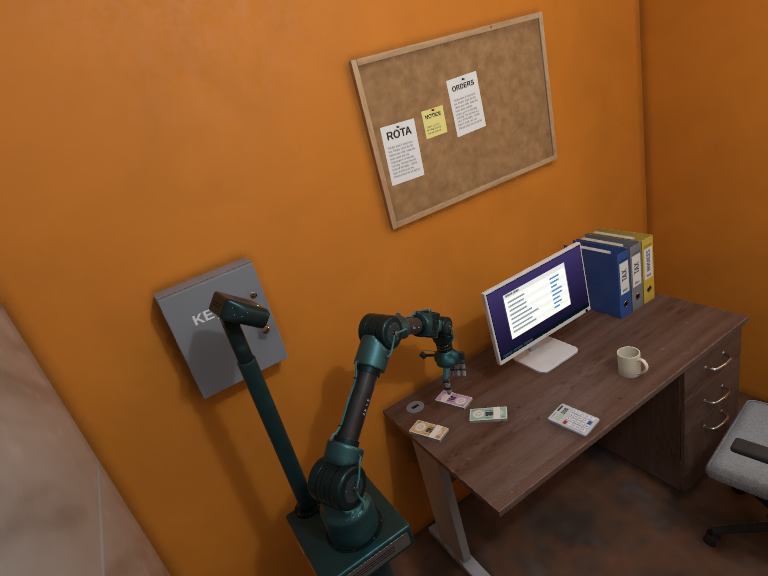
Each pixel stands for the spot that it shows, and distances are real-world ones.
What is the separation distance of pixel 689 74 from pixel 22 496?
9.127ft

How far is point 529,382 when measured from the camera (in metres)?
2.012

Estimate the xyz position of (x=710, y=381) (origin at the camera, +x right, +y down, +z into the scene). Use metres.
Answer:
(1.347, 0.386, 2.051)

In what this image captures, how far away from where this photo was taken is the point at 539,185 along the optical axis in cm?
224.4

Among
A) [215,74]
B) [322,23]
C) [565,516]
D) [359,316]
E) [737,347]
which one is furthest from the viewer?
[565,516]

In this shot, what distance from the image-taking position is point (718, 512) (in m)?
2.093

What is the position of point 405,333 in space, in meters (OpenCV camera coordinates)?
(0.069, 0.145, 1.587)

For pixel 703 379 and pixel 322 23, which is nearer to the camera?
pixel 322 23

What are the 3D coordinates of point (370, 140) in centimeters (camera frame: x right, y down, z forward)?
(-4.7, -51.9, 174.8)

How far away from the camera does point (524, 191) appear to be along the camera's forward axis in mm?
2206

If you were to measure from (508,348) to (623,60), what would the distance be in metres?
1.494

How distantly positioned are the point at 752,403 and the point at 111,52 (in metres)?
2.542

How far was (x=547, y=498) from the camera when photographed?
2360 millimetres

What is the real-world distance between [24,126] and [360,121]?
97.2 cm

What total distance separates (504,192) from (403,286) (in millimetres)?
621

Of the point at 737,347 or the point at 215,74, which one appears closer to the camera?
the point at 215,74

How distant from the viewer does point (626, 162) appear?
2.515 m

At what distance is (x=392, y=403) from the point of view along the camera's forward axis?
2105mm

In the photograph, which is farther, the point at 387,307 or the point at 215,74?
the point at 387,307

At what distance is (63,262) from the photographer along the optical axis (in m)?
1.385

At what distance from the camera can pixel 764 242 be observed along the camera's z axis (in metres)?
2.262

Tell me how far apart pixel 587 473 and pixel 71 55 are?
261.7 cm

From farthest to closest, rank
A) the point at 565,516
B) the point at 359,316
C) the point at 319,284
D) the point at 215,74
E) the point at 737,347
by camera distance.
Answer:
the point at 565,516
the point at 737,347
the point at 359,316
the point at 319,284
the point at 215,74
